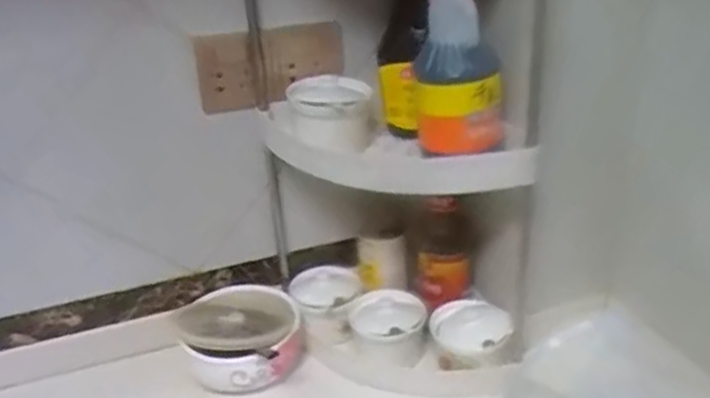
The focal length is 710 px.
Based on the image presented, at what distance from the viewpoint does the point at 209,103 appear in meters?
0.838

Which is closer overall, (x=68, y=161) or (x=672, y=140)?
(x=672, y=140)

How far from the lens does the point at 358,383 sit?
3.007 feet

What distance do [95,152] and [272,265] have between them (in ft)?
0.947

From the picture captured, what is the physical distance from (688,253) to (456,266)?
0.273 meters

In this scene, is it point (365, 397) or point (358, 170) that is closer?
point (358, 170)

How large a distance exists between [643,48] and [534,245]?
0.853ft

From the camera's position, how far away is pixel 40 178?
3.095 feet

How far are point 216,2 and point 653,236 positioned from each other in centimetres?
65.5

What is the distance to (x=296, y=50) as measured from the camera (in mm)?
855

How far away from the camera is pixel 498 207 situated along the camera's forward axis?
0.859m

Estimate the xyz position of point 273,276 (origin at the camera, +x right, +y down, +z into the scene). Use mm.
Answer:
(-112, 108, 985)

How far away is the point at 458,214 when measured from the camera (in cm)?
88.5

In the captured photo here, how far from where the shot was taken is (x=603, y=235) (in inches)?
33.85

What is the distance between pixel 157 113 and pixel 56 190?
0.173 metres

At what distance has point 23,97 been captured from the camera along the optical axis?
2.683 feet

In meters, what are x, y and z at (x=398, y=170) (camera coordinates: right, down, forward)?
(0.050, -0.032, 0.810)

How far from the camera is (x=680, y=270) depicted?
83.7cm

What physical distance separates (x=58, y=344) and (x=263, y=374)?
11.06 inches

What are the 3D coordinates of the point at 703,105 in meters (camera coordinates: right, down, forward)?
(0.390, -0.105, 0.797)

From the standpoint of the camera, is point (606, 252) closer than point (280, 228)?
Yes
